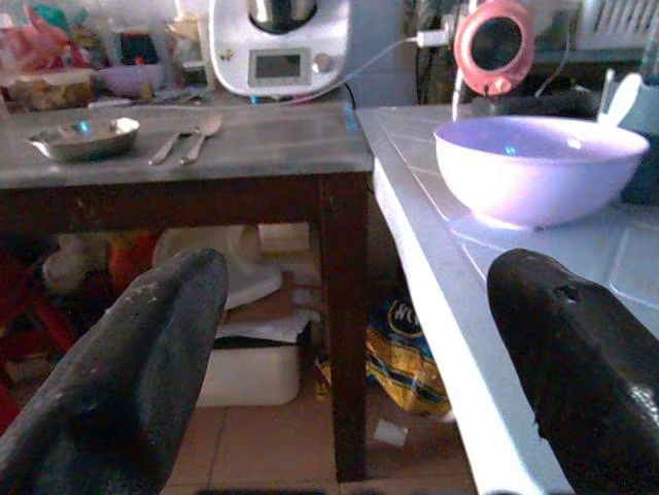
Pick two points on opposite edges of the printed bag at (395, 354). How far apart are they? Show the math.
Real span ~ 23.8 cm
Opposite edges: (378, 310), (418, 413)
Span in pixels = sqrt((418 - 378)**2 + (413 - 310)**2) = 110 px
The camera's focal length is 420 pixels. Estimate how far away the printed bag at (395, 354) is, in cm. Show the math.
Depth = focal length * real span / span in pixels = 420 * 23.8 / 110 = 90.9 cm
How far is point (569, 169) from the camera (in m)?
0.249
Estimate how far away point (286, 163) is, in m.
0.488
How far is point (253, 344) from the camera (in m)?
0.936
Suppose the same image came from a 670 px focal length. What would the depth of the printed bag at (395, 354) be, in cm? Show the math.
Depth = focal length * real span / span in pixels = 670 * 23.8 / 110 = 145.0 cm
